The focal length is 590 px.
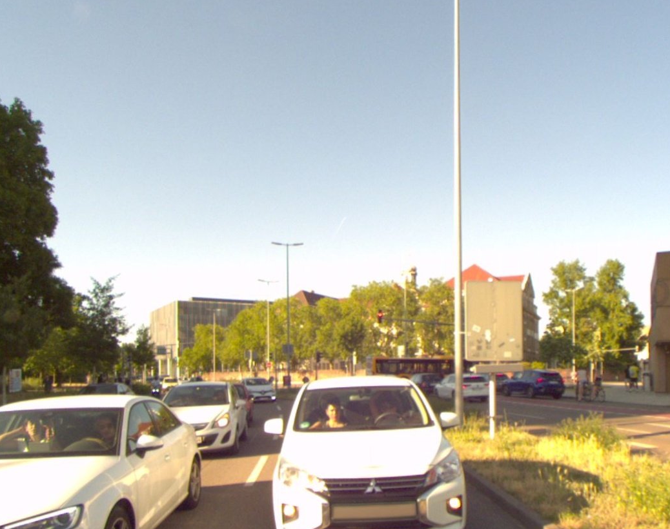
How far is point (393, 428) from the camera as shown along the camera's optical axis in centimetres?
613

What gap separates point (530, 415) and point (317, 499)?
18.8 metres

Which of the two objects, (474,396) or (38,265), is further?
(38,265)

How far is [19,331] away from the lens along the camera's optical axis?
70.4 feet

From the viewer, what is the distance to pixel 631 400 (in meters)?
28.0

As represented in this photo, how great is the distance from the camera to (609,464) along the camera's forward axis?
29.6ft

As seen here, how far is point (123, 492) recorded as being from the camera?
14.5ft

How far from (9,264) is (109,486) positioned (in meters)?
31.5

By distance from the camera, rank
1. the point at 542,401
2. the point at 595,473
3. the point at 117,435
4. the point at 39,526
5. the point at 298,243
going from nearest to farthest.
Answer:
the point at 39,526, the point at 117,435, the point at 595,473, the point at 542,401, the point at 298,243

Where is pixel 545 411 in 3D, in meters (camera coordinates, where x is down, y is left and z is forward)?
(5.91, -8.48, 22.61)

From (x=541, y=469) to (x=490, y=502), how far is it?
2718mm

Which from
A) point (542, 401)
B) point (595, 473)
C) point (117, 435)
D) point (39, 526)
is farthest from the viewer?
point (542, 401)

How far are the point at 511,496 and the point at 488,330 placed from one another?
5.56 metres

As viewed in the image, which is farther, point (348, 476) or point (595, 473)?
point (595, 473)

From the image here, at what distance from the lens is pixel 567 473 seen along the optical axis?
7952 millimetres

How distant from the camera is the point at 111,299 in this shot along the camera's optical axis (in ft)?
108

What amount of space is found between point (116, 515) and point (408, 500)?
2.19 metres

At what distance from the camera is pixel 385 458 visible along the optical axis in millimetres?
4812

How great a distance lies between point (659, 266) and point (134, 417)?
3146cm

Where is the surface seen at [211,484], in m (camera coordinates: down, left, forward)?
(3.44, 1.93, 8.77)

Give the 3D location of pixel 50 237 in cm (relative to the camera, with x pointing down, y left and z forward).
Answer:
(-134, 1764, 3809)

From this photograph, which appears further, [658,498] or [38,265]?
[38,265]

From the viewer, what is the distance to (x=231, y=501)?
290 inches
